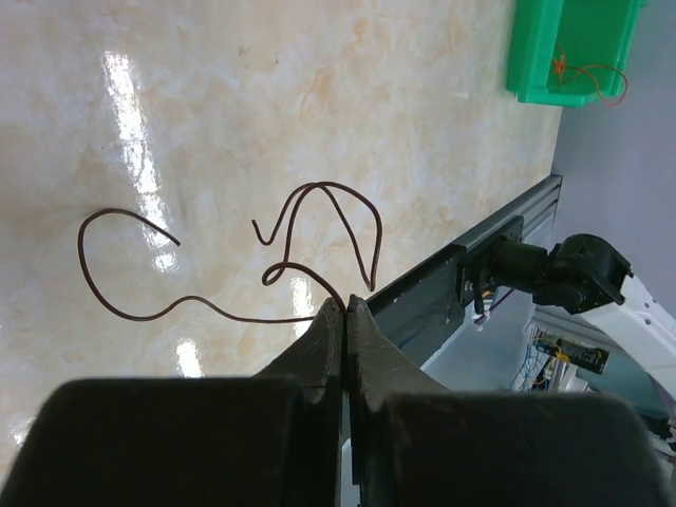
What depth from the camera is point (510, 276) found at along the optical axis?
1.718 ft

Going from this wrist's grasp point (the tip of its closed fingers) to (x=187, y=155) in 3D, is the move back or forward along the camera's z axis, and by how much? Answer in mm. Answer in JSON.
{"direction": "forward", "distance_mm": 50}

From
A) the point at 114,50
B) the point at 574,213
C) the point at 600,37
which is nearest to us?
the point at 114,50

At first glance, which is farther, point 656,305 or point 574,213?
point 574,213

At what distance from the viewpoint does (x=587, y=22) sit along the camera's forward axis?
511mm

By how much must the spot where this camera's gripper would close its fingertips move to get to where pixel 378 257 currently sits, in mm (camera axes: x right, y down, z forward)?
(29, -17, 208)

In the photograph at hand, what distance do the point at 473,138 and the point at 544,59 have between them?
104mm

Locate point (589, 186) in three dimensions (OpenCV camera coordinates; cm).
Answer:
(44.5, -12.2, 73.8)

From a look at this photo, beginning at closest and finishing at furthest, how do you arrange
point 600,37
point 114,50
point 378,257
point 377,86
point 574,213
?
1. point 114,50
2. point 377,86
3. point 378,257
4. point 600,37
5. point 574,213

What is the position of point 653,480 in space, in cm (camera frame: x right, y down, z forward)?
(2.2, 1.6, 2.9)

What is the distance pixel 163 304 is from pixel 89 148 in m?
0.08

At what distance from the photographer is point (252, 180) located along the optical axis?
0.23 meters

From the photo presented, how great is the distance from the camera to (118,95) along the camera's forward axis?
169 millimetres

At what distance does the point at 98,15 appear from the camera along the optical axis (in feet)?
0.51

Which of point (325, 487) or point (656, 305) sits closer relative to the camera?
point (325, 487)

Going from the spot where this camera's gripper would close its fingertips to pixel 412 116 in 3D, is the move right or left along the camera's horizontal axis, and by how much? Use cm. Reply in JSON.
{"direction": "right", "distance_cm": 5.5}

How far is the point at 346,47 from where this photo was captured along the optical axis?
10.20 inches

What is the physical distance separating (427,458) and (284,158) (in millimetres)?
231

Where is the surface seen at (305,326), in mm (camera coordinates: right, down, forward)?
(-28, 54, 306)

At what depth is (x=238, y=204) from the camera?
9.04 inches

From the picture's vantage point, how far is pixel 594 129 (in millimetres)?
701

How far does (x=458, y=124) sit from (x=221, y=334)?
0.30 m

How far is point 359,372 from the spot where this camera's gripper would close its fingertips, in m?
0.07

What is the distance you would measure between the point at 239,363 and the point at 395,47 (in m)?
0.24

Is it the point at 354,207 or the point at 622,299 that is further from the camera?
the point at 622,299

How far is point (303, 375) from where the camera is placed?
0.08 m
